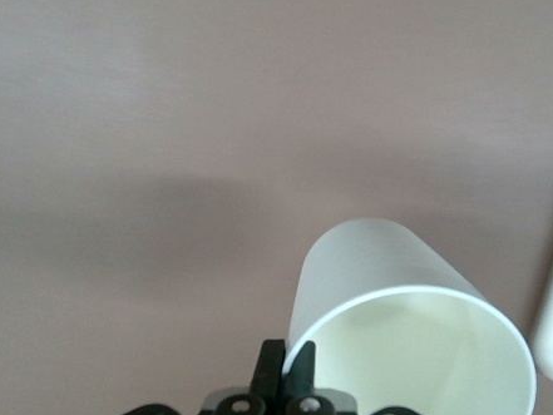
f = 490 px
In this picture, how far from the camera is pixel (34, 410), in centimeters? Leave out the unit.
34.2
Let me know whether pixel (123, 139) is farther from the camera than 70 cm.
no
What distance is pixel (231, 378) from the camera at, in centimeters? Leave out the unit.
34.3
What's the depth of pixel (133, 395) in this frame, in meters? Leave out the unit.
0.343
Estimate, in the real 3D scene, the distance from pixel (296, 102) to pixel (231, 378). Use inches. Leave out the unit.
7.6
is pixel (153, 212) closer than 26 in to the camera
yes
